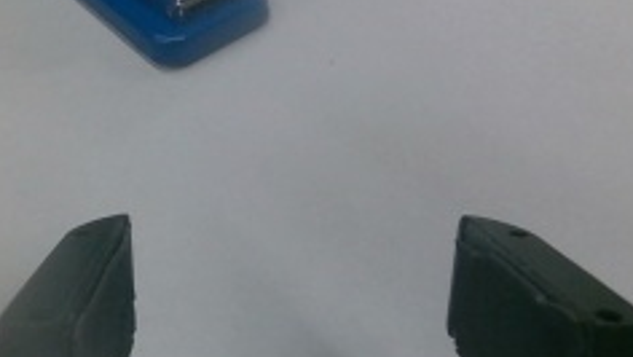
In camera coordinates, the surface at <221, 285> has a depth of 0.152 m.
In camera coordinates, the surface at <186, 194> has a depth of 0.168 m.
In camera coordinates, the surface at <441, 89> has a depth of 0.203 m.
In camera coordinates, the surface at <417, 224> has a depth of 0.170 m.
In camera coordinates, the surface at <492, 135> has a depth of 0.193 m.
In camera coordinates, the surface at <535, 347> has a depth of 0.079 m.
